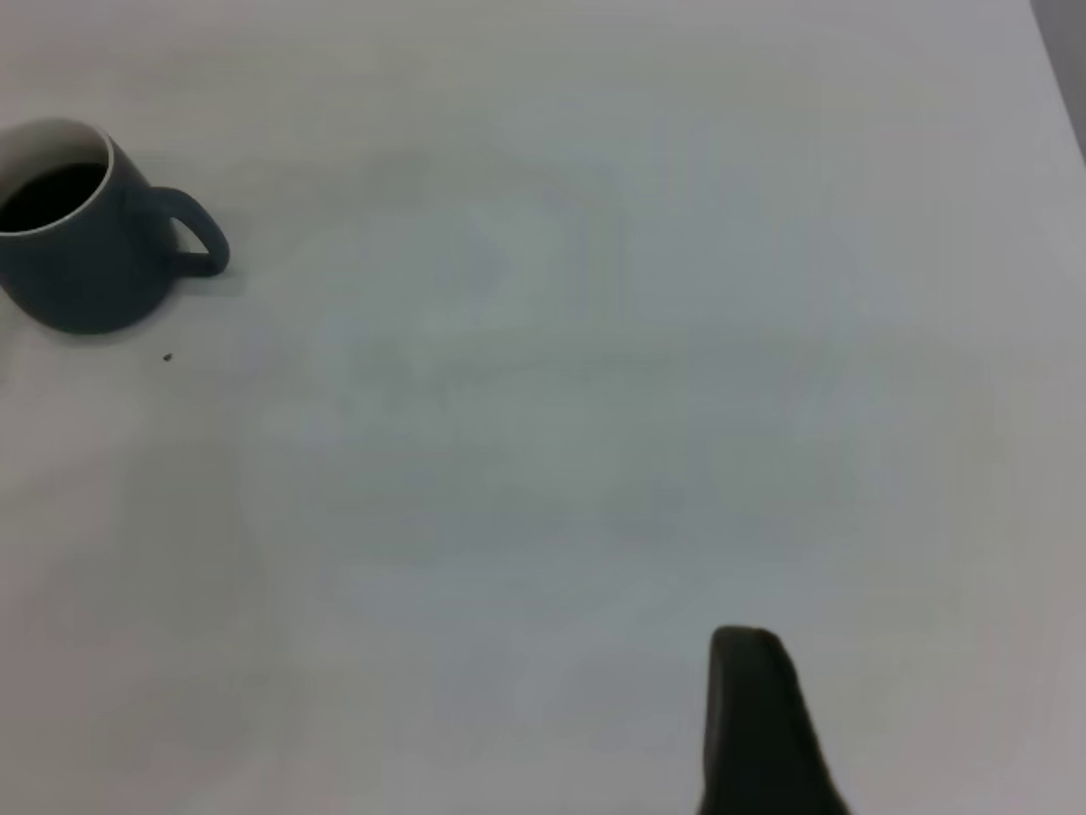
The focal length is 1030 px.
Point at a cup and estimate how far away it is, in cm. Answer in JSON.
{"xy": [77, 238], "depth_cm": 45.8}
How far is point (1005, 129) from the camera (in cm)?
55.5
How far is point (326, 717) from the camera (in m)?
0.419
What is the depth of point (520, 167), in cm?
55.3
